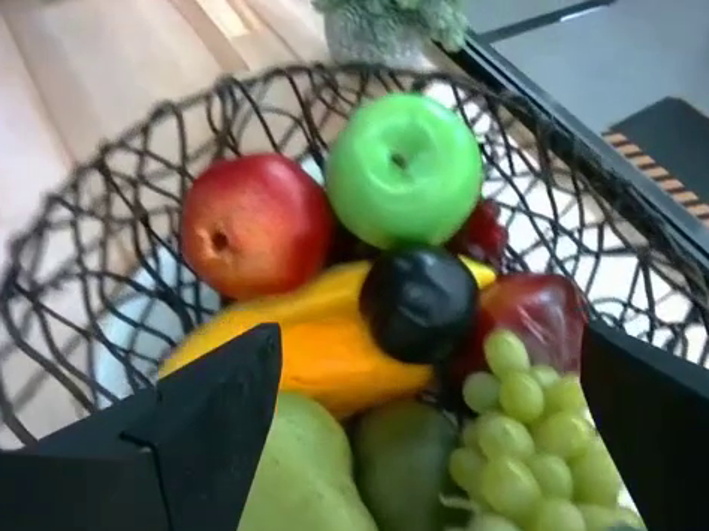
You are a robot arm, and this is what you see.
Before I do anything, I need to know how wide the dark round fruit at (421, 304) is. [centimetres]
Close to 5.4 cm.

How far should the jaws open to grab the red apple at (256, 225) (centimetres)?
About 7.4 cm, judging by the image.

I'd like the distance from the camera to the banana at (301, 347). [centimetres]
Close to 24.0 cm.

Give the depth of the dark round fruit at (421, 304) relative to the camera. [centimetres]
About 21.8 cm from the camera.

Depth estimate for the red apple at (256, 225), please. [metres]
Around 0.230 m.

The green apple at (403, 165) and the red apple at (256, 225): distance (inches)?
Roughly 3.0 in.

